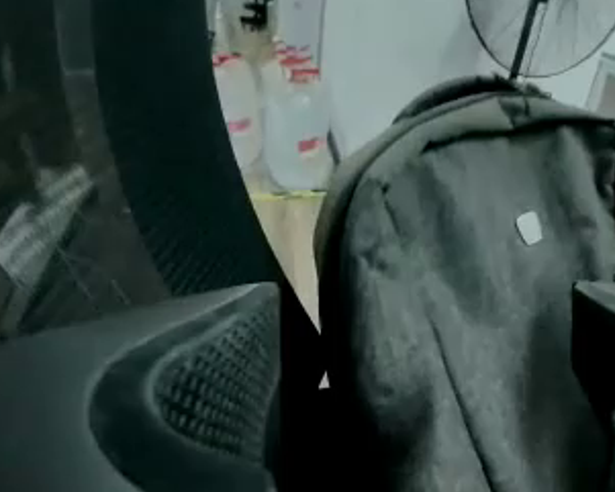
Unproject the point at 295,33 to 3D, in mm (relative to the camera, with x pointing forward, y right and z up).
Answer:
(1702, -167, 1292)

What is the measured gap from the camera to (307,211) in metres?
1.308

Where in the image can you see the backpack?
(468, 352)

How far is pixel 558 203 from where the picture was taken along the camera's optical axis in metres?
0.181

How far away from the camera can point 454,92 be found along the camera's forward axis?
0.649ft

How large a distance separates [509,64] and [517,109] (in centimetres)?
95.0

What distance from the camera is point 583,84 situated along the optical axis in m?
1.057

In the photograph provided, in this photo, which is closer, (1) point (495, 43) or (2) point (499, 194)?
(2) point (499, 194)

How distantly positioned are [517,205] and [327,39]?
67.57 inches

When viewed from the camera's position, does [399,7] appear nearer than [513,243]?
No

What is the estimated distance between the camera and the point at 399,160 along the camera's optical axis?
0.179m

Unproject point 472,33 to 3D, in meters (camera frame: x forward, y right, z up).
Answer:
(0.879, 0.601, 0.812)

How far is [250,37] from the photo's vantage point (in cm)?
400.4

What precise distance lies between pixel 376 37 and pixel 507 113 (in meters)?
0.964

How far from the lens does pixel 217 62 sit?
1212 millimetres

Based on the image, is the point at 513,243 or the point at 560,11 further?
the point at 560,11

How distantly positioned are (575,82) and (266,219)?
1706 millimetres

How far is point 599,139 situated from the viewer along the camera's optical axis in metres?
0.164
